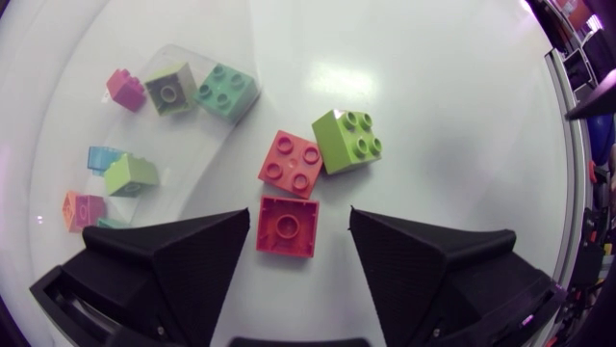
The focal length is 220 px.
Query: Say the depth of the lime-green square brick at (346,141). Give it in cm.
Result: 11 cm, roughly.
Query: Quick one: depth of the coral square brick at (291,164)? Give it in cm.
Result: The depth is 12 cm.
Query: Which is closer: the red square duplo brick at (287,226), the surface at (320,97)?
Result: The red square duplo brick at (287,226) is the nearer one.
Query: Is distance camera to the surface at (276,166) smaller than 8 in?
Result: Yep.
